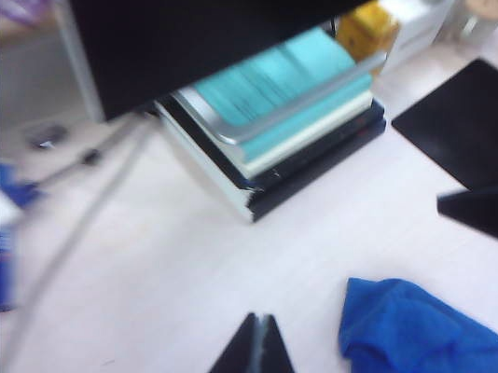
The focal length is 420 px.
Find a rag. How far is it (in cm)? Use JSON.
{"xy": [415, 331], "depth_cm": 48.1}
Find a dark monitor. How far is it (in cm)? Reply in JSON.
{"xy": [239, 1], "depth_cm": 41.1}
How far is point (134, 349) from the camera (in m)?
0.47
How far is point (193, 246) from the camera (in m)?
0.55
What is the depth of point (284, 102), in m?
0.58
